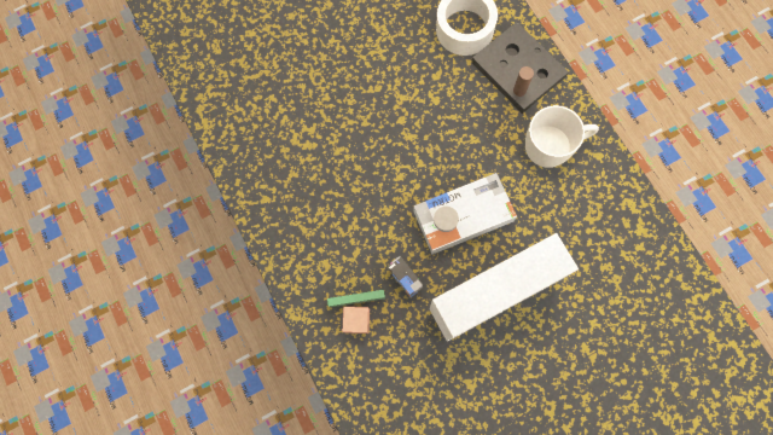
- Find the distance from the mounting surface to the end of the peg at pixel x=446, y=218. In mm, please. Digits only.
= 13
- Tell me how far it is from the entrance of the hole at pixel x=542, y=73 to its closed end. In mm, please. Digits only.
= 16
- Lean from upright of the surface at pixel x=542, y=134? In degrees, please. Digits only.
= 89
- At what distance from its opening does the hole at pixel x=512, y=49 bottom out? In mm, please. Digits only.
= 16
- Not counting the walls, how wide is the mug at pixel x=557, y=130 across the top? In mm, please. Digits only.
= 82
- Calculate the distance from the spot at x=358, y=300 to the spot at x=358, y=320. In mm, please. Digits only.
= 37
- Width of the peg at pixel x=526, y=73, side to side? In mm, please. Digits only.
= 23
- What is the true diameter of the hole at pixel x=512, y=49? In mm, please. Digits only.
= 24
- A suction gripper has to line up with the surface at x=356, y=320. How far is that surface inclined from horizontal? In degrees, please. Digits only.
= 0
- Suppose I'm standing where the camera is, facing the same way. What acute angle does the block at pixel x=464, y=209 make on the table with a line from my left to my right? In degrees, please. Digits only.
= 22
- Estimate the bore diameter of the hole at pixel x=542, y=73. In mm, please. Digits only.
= 19
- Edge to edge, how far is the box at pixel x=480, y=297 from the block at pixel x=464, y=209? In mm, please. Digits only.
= 61
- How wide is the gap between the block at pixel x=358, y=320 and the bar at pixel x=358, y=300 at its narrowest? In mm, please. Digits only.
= 7
